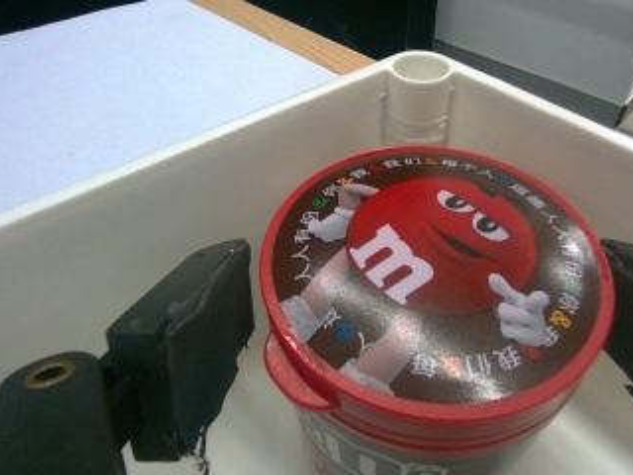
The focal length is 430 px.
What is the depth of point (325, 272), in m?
0.074
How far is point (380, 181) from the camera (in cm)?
9.1
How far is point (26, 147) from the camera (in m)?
0.225
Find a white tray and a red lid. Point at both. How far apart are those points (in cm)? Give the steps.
White tray: at (68, 258), depth: about 8.5 cm
Red lid: at (438, 289), depth: about 7.1 cm
Offset across the image: about 7.2 cm
Depth offset = 8.5 - 7.1 = 1.4 cm
Total distance = sqrt(offset across the image^2 + depth offset^2) = sqrt(7.2^2 + 1.4^2) = 7.3 cm
